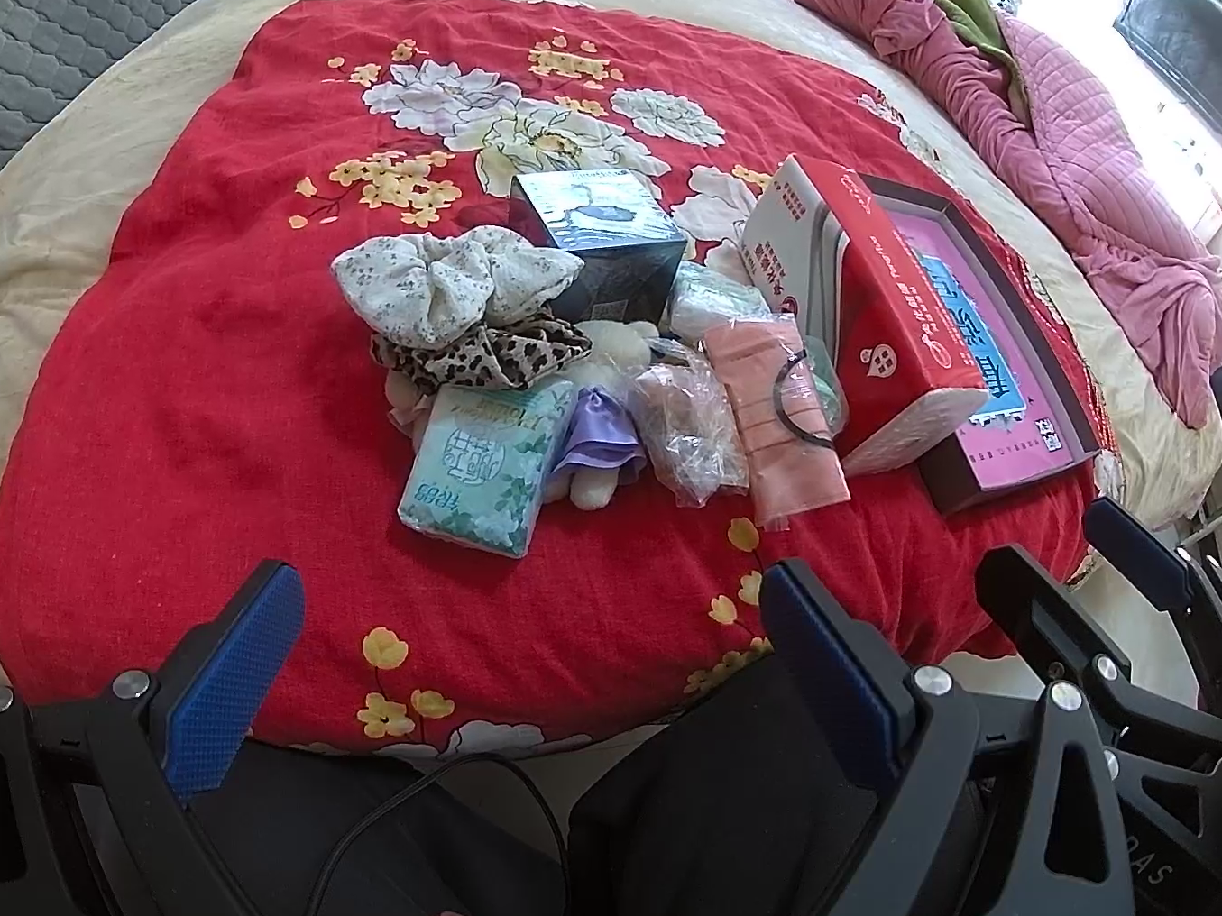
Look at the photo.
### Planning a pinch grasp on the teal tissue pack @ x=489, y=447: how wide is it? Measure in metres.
0.051 m.

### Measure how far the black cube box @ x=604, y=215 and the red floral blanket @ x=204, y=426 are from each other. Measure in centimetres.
22.9 cm.

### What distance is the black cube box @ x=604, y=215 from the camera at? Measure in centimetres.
27.3 cm.

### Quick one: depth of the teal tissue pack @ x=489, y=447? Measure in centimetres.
21.2 cm.

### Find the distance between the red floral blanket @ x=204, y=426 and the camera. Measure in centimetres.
23.8 cm.

